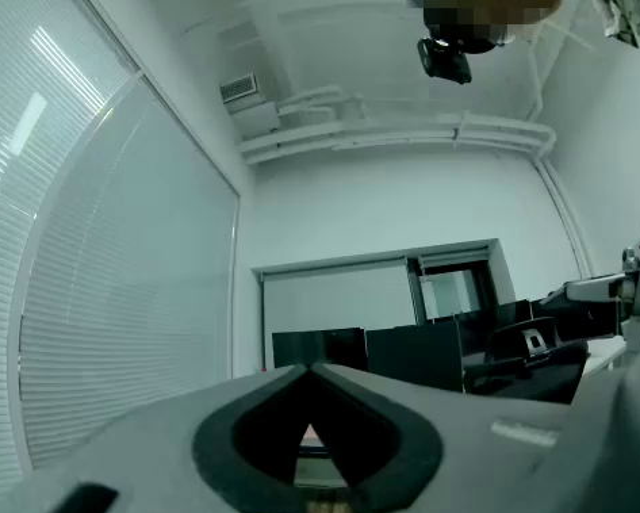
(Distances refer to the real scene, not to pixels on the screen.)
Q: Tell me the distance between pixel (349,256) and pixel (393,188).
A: Around 75.8 cm.
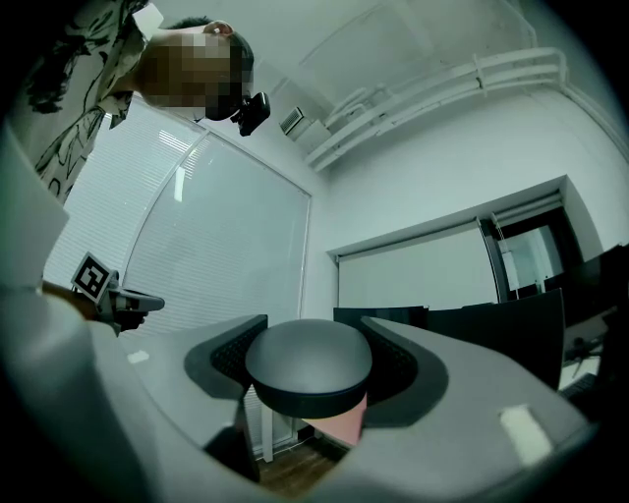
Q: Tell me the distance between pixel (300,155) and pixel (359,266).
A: Around 141.9 cm.
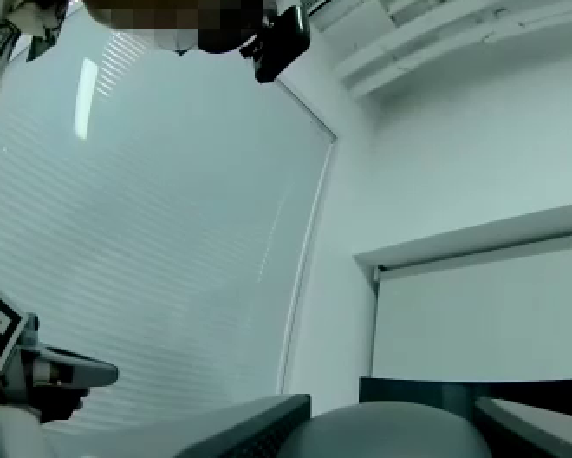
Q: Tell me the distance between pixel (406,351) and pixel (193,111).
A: Around 118.5 cm.
